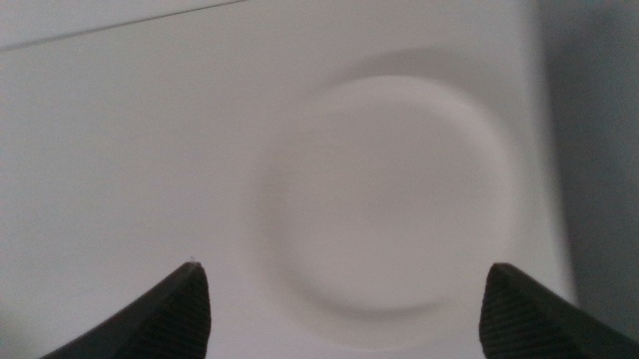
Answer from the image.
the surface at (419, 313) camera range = 305 mm
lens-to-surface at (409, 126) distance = 318 mm
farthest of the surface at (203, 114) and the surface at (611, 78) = The surface at (611, 78)
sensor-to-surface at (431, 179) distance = 314 mm
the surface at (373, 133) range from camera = 320 mm
